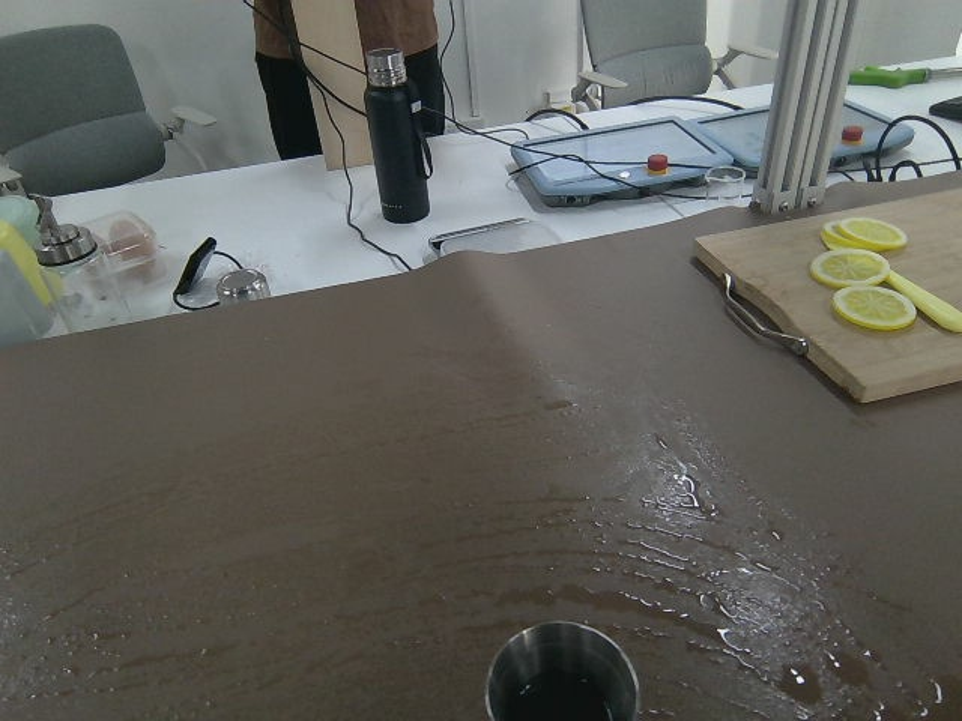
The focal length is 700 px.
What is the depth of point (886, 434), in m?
0.459
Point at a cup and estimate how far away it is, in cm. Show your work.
Position in the image: (559, 672)
Opposite edges: (489, 671), (633, 671)
Size in the image = 633 - 489 = 144 px
Real size ≈ 4.6 cm
Depth = focal length × real size / size in the image = 700 × 4.6 / 144 = 22.4 cm
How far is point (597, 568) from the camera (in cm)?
39.0
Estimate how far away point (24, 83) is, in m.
1.843
